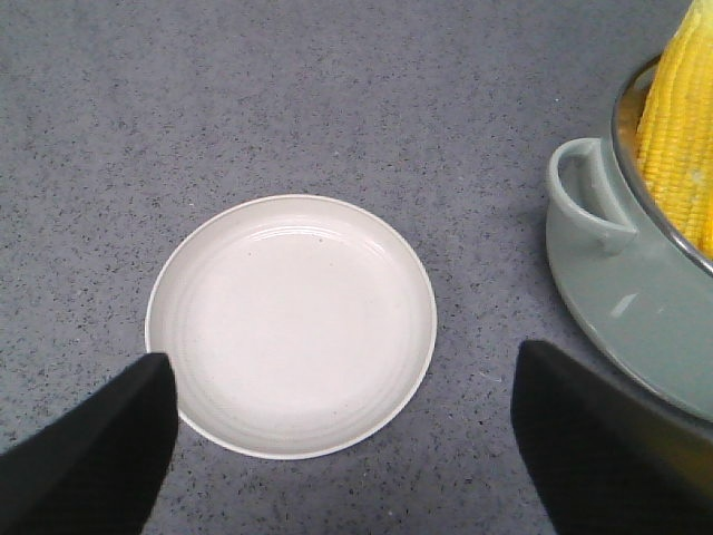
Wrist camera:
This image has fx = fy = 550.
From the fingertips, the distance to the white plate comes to 28 cm.
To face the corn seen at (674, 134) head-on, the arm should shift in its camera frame up.
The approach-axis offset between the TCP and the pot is 18 cm.
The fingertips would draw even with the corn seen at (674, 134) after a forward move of 23 cm.
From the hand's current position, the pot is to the right.
